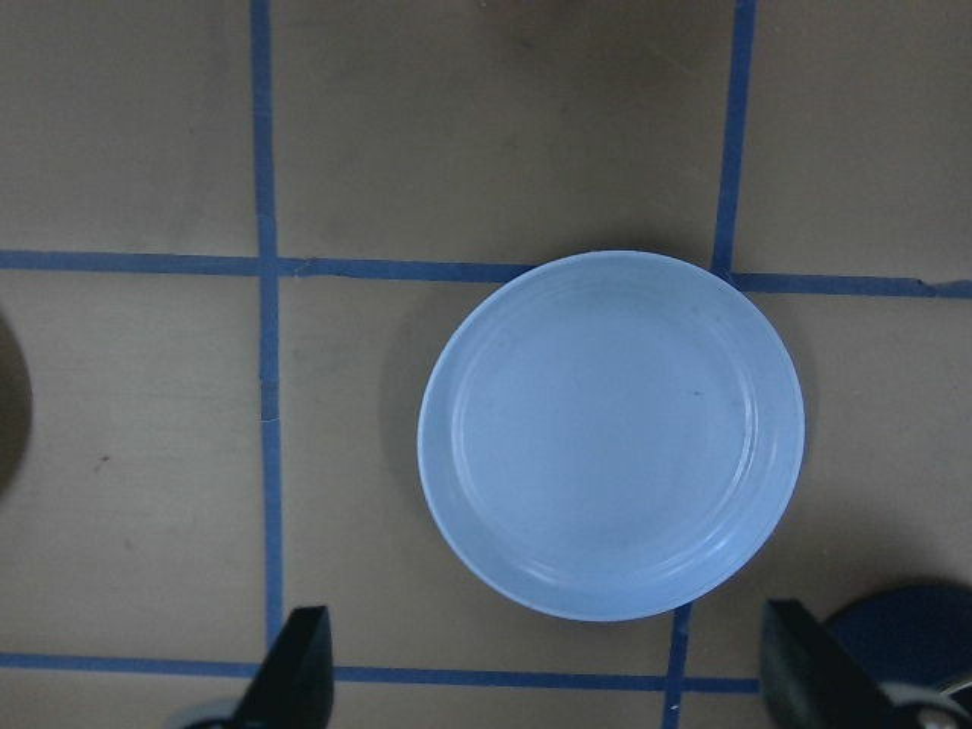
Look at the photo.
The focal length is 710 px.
(1) Please report the distance between the fingertips and the blue plate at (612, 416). I need it in cm.
Solution: roughly 23.5 cm
